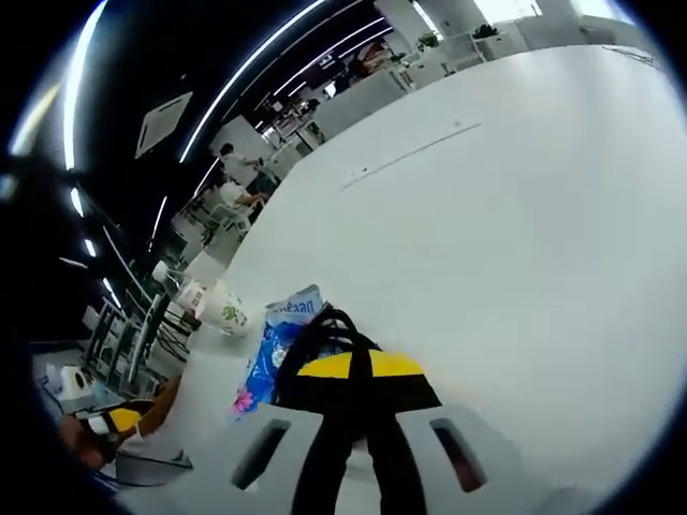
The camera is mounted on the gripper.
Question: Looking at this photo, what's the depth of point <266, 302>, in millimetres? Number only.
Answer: 336

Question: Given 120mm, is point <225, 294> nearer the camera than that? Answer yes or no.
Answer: no

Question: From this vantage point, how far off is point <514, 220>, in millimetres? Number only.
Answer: 158

